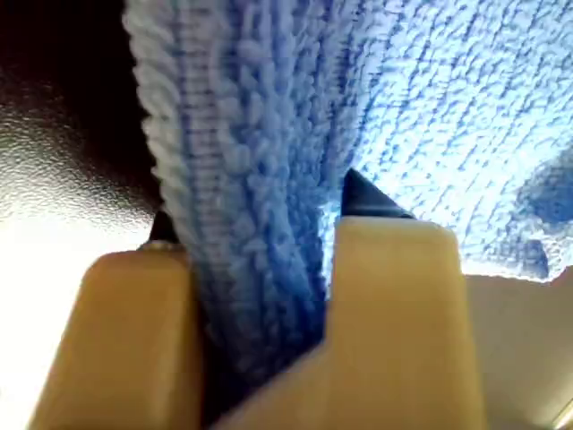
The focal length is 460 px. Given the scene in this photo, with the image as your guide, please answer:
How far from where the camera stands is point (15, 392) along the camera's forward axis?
0.186m

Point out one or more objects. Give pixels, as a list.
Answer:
- cloth [269,135]
